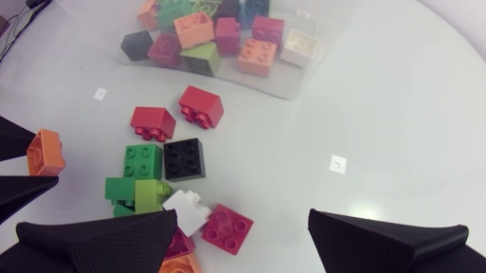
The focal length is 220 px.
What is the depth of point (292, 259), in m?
0.171
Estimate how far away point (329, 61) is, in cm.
21.4
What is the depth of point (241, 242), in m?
0.157
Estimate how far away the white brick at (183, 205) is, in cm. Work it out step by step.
True span ≈ 3.3 cm
Opposite edges: (173, 192), (201, 227)
Span in pixels = √((201 - 173)² + (227 - 192)²) = 45 px
Distance from the camera = focal length · true span / span in pixels = 220 · 3.3 / 45 = 16.1 cm
